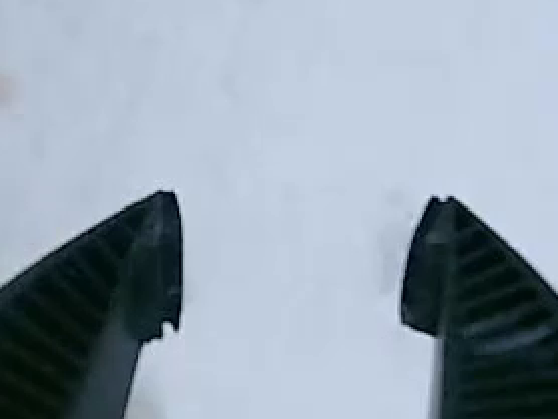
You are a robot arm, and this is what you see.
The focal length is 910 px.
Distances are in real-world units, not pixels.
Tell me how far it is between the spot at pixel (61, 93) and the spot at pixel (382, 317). 6.1 in.
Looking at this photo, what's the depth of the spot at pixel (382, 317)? 14.4 in.
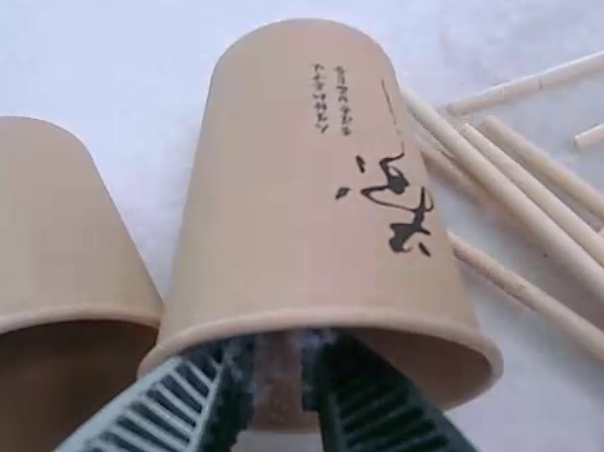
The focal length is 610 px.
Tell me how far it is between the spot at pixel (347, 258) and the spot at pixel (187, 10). 5.2 in.
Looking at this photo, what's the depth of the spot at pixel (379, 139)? 4.8 in.
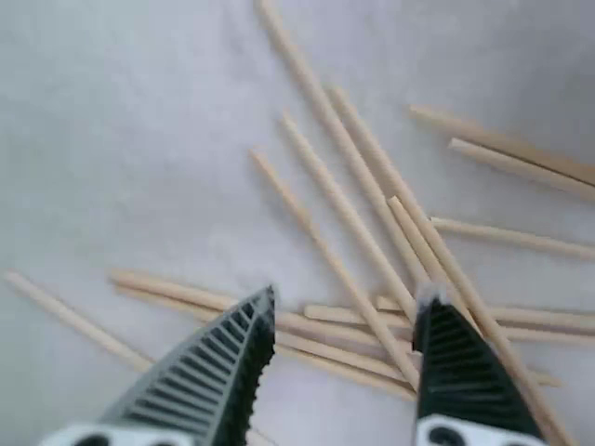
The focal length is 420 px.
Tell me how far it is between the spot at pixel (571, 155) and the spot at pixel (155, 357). 6.9 in.
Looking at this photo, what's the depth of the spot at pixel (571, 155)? 5.9 in.
